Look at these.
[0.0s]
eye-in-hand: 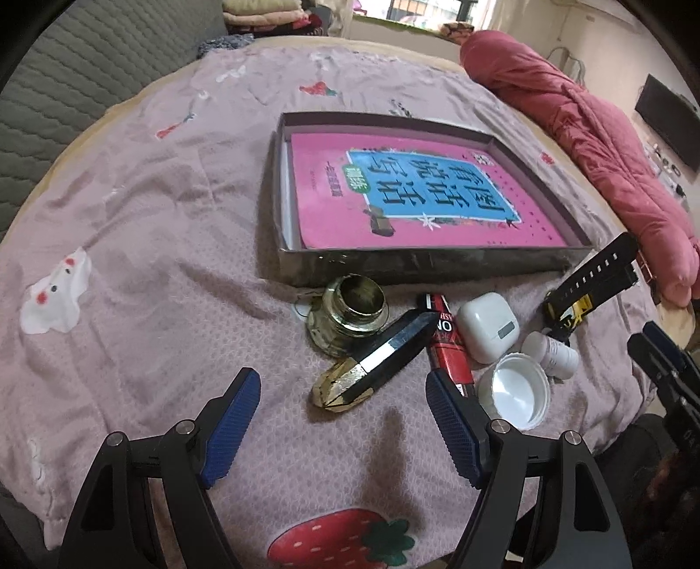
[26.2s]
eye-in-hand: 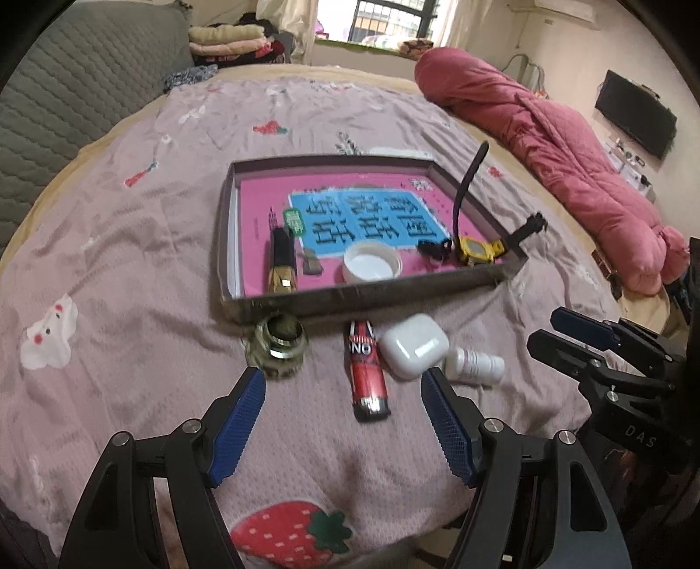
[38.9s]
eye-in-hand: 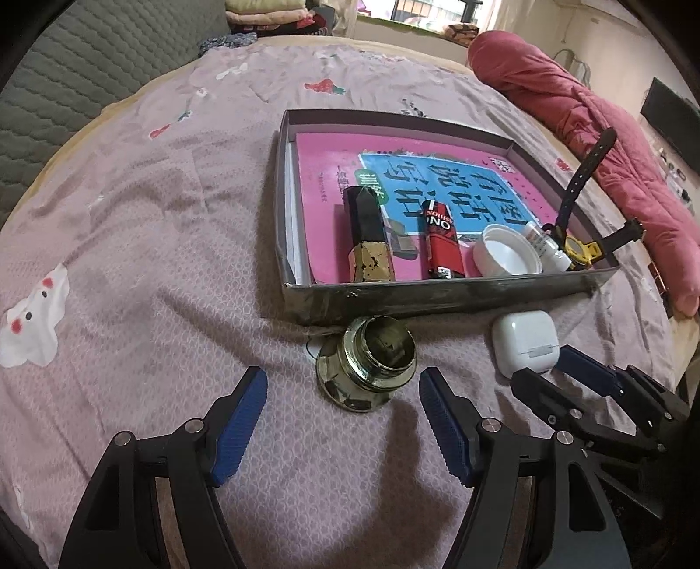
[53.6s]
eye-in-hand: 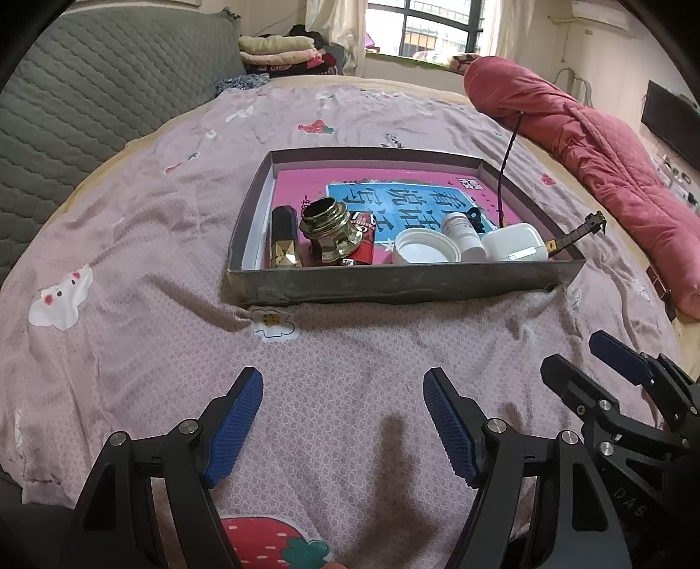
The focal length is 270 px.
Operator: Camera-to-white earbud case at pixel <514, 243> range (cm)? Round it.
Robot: ~18cm.
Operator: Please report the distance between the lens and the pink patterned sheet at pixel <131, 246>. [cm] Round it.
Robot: ~21cm.
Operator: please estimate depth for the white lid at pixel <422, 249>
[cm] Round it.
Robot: ~20cm.
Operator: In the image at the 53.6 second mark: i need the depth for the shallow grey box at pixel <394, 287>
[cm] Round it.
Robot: ~17cm.
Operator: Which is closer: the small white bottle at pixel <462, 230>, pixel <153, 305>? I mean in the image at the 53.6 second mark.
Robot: Pixel <153, 305>.
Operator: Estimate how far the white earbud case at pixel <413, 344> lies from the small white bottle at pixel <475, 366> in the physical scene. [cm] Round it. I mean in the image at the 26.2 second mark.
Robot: ~5cm.
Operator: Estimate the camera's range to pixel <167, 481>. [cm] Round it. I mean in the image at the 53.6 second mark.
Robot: ~5cm.
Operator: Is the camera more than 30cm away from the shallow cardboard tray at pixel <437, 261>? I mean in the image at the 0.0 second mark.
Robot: No.
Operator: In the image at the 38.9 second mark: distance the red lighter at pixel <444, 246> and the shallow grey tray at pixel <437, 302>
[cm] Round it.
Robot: ~4cm.
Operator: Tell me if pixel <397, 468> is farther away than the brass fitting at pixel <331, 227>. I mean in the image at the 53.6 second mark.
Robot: No.
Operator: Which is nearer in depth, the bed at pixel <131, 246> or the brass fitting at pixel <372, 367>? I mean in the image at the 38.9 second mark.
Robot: The brass fitting.
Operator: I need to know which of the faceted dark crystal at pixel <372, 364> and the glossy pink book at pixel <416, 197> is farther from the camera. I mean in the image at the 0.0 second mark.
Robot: The glossy pink book.
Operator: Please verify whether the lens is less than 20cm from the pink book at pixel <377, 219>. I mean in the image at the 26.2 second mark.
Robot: No.
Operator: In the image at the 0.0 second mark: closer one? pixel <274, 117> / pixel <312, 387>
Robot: Pixel <312, 387>.
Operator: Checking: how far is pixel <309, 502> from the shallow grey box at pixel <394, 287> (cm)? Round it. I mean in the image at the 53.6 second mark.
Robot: ~13cm.
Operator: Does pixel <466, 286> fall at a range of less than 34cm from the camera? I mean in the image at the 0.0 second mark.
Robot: Yes.
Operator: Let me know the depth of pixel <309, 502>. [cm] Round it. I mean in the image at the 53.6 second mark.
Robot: ~10cm.
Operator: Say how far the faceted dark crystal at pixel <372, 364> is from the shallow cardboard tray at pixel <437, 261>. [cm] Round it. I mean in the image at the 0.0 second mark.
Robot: ~8cm.
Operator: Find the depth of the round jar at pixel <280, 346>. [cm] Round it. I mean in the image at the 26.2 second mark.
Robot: ~17cm.
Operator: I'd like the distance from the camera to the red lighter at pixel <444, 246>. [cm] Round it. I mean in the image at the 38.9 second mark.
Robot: ~16cm.
